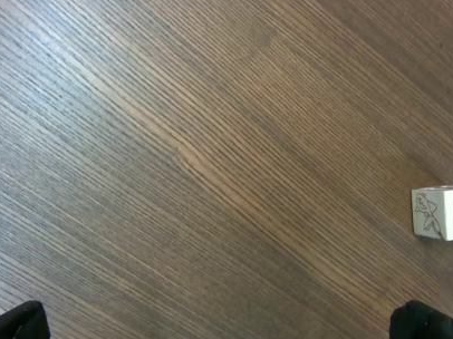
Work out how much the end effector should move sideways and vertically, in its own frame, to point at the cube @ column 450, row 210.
13.2 centimeters to the right, then 3.1 centimeters down
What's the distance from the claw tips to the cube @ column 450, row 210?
roughly 17.8 centimeters
